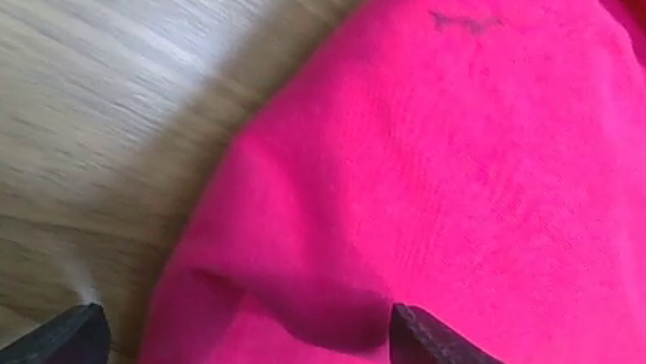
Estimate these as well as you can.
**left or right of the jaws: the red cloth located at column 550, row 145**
right

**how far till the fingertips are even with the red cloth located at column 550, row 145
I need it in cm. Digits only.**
5.1

